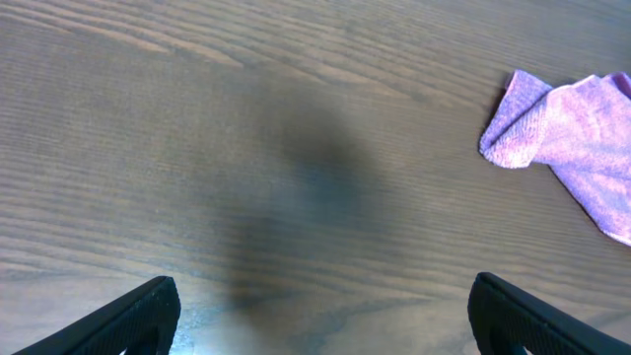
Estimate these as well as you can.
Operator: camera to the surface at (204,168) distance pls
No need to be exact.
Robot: around 9 in
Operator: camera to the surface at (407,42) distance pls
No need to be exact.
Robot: around 13 in
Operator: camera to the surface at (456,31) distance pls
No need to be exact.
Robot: around 14 in
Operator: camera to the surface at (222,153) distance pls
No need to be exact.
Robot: around 10 in
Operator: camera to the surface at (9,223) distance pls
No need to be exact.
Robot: around 8 in
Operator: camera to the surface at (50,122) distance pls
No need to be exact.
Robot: around 9 in
